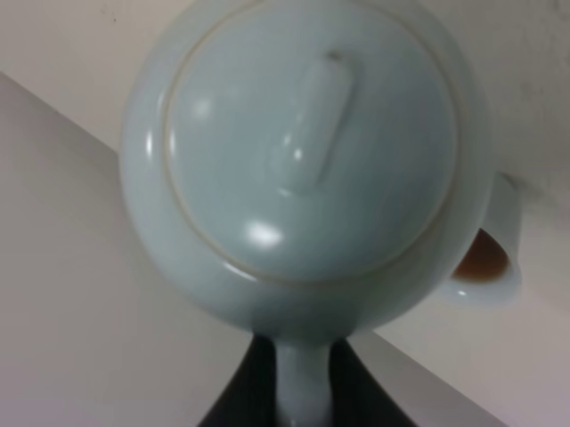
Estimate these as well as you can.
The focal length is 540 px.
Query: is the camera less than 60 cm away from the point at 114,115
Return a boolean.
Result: true
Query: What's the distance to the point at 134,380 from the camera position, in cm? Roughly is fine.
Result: 40 cm, roughly.
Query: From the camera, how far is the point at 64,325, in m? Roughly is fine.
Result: Maybe 0.41 m.
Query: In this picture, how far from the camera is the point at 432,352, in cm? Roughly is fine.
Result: 36 cm, roughly.
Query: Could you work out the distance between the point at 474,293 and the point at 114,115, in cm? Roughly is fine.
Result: That's roughly 29 cm.
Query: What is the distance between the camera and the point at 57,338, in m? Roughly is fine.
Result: The camera is 0.40 m from the point at 57,338.
